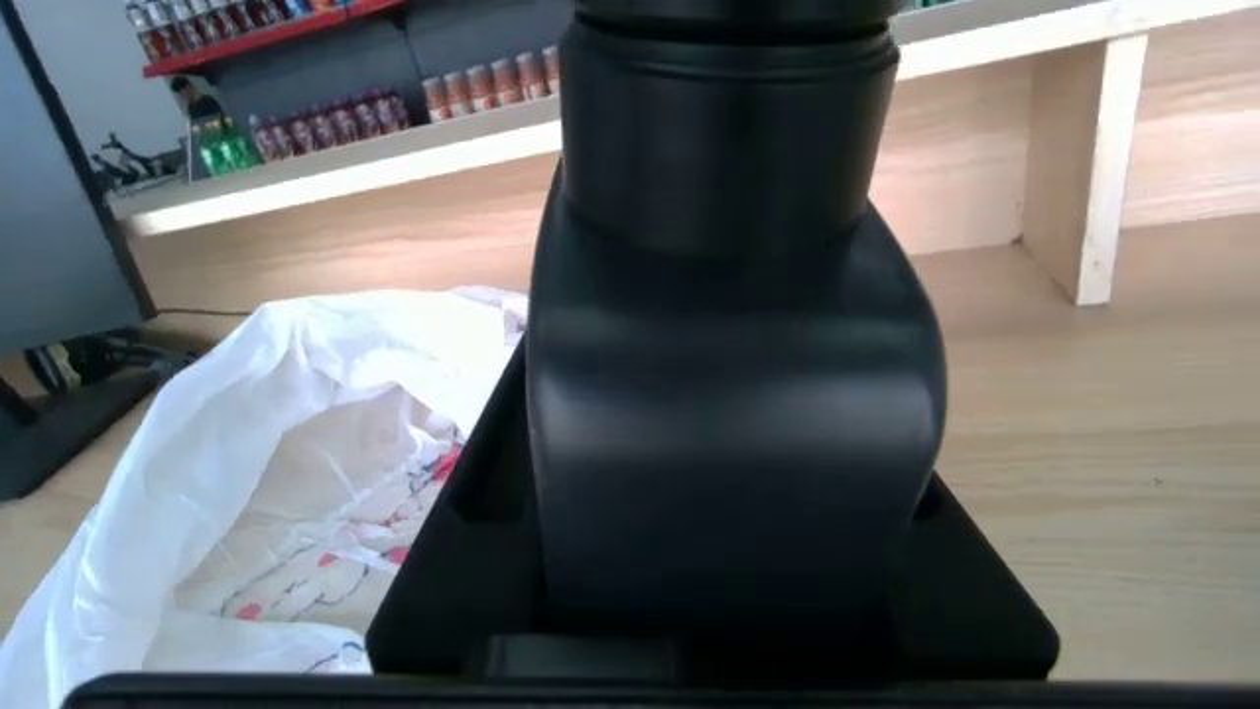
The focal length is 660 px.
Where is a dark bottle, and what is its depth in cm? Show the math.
Pixel: (737, 351)
Endpoints: (530, 322), (936, 322)
Apparent size = 936 - 530 = 406 px
True size ~ 3.7 cm
Distance from the camera = focal length * true size / apparent size = 660 * 3.7 / 406 = 6.0 cm
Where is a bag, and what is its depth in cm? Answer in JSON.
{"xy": [221, 574], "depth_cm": 38.2}
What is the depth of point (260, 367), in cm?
42.3
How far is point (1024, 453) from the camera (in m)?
0.32
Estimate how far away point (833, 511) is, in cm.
6.1
